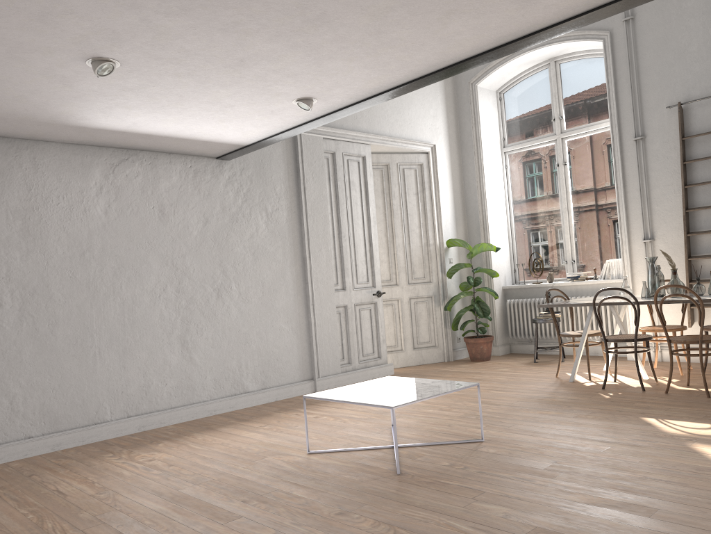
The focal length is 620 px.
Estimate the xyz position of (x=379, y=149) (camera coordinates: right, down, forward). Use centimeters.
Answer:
(31, -157, 792)

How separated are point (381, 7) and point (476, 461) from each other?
8.54 feet

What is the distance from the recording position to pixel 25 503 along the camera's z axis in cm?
359

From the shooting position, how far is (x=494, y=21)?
3302 mm

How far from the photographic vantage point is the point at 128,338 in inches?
209

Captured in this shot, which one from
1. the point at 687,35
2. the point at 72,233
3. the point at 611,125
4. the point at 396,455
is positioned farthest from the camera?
the point at 611,125

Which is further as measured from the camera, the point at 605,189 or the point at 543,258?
the point at 543,258

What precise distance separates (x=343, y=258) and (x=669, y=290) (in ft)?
11.1

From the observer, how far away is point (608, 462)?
3503mm

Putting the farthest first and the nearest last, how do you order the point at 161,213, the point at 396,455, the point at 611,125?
the point at 611,125
the point at 161,213
the point at 396,455

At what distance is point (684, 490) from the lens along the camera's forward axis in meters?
2.98

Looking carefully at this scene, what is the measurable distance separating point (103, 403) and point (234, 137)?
2495 mm

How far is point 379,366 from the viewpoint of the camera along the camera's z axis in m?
7.34

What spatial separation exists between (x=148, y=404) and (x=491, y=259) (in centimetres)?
499

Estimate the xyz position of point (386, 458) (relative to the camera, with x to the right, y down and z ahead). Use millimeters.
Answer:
(197, 1184, 3918)

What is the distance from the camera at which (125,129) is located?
4802mm

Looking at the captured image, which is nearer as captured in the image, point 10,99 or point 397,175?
point 10,99

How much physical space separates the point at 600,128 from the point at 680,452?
5217 millimetres

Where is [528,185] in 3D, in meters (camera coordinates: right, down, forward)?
(2.41, -1.21, 8.59)

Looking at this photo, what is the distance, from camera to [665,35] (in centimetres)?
672

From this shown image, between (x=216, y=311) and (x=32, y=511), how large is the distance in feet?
8.87

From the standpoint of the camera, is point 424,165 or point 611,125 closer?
point 611,125

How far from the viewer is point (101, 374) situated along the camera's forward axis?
514 centimetres
